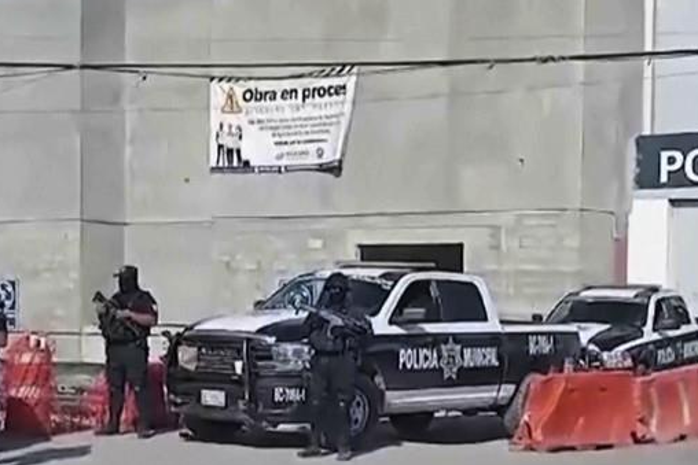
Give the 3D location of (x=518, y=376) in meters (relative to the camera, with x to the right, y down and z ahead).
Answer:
(1.98, 1.68, 18.66)

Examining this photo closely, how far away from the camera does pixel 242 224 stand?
34442 millimetres

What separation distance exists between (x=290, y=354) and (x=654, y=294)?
8184mm

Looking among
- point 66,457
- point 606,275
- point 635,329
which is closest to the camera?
point 66,457

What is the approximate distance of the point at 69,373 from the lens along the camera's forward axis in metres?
28.2

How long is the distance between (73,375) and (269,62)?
928 centimetres

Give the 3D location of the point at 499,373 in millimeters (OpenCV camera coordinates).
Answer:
(1727, 1626, 18421)

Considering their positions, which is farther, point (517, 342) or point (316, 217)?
point (316, 217)

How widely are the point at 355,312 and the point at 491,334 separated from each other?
6.96 feet

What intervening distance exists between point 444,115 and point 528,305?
4.11 metres

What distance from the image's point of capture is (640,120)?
30.0 m

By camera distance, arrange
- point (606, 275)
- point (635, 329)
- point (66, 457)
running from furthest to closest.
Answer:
point (606, 275) → point (635, 329) → point (66, 457)

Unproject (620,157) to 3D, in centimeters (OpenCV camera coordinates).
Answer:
(499, -140, 2947)

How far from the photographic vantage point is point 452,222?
30674 millimetres

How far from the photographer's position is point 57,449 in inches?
657

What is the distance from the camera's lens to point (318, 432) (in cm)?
1625

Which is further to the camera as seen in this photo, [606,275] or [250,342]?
[606,275]

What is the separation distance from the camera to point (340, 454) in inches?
625

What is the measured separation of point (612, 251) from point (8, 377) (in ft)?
46.5

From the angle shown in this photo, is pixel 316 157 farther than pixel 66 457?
Yes

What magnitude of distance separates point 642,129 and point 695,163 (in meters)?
2.17

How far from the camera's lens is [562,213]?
29012mm

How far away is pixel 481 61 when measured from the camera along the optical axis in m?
28.8
